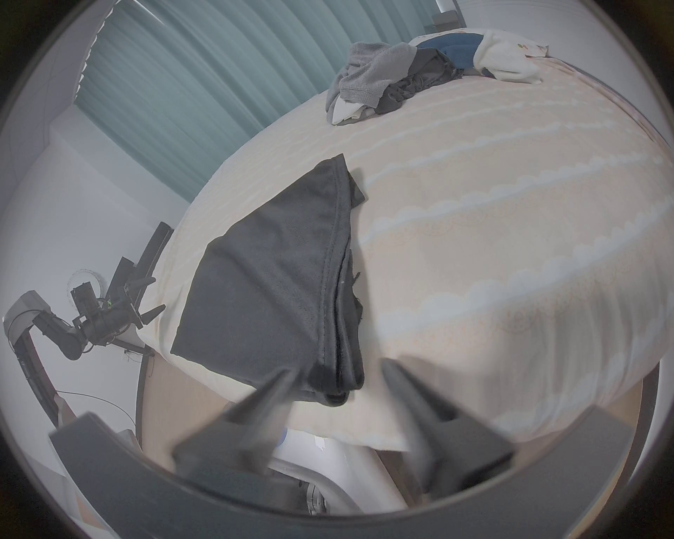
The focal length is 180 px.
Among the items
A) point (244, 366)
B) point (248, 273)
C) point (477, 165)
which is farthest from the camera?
point (248, 273)

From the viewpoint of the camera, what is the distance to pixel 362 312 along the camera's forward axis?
124 millimetres

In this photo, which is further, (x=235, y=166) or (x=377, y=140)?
(x=235, y=166)

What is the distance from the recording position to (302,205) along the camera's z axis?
0.223 metres

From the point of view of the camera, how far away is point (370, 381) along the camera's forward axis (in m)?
0.102

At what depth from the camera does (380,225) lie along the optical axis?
0.496 ft

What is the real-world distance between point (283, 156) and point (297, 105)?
1.323m

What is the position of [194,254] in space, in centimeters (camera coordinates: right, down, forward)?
(-37.9, -4.2, 40.9)

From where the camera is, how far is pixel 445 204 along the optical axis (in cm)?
12.9

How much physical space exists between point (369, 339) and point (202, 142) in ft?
7.529

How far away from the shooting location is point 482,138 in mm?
139

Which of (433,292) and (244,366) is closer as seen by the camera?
(433,292)

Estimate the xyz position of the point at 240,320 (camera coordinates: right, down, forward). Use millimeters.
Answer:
(-110, 57, 191)

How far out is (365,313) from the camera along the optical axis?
0.122m

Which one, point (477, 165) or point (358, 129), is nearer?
point (477, 165)

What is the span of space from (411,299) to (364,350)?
4.5 centimetres

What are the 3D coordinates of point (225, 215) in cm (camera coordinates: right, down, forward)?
(-27.8, -13.7, 40.2)

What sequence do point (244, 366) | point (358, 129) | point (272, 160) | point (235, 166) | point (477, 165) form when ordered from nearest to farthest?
point (477, 165) → point (244, 366) → point (358, 129) → point (272, 160) → point (235, 166)

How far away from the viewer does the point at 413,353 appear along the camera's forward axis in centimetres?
9.6

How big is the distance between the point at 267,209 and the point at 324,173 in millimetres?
105

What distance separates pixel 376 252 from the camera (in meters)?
0.141

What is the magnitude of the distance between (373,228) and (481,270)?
0.090m

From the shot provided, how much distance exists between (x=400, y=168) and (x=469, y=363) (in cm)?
18.5
